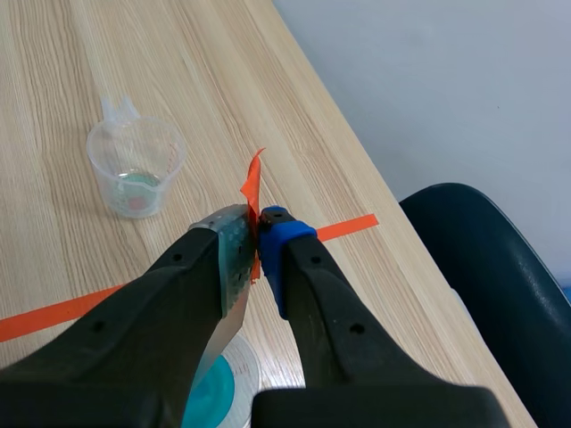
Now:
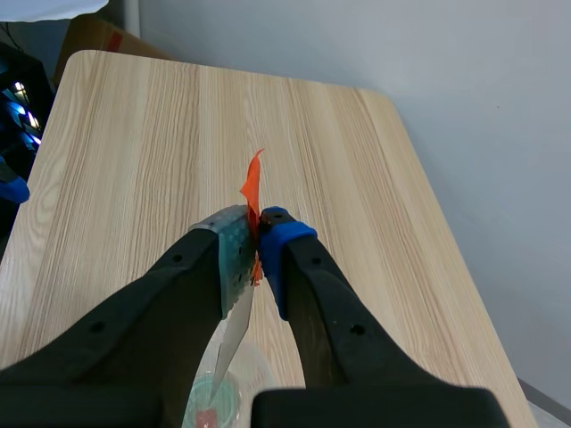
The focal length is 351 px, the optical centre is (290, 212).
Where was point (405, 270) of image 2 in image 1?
[283, 100]
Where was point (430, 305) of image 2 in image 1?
[305, 122]
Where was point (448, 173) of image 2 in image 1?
[315, 44]
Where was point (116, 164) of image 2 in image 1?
out of view
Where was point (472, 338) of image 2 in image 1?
[340, 141]
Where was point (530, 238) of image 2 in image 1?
[387, 94]
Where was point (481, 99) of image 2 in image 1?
out of view
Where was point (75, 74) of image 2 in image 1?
out of view
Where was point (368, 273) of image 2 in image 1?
[252, 103]
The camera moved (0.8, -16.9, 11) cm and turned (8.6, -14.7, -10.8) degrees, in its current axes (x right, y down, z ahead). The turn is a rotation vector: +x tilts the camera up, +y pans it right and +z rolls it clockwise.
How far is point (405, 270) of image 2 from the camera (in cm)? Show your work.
Match in image 1: (283, 100)
Lens distortion: small
Corrected for the turn = (283, 100) rotated by (-8.6, 14.7, 10.8) degrees = (389, 162)
Disparity in y = 162 - 270 = -108 px
Pixels from centre = 162 - 212 = -50 px
Depth = (focal length × move down - pixels from centre × move ahead) / disparity = (351 × (-16.9) - (-50) × 11) / (-108) = (-5931.9 - (-550)) / (-108) = -5381.9 / (-108) = 49.8 cm
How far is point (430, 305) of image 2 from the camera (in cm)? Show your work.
Match in image 1: (305, 122)
Lens distortion: small
Corrected for the turn = (305, 122) rotated by (-8.6, 14.7, 10.8) degrees = (409, 186)
Disparity in y = 186 - 305 = -119 px
Pixels from centre = 186 - 212 = -26 px
Depth = (focal length × move down - pixels from centre × move ahead) / disparity = (351 × (-16.9) - (-26) × 11) / (-119) = (-5931.9 - (-286)) / (-119) = -5645.9 / (-119) = 47.4 cm
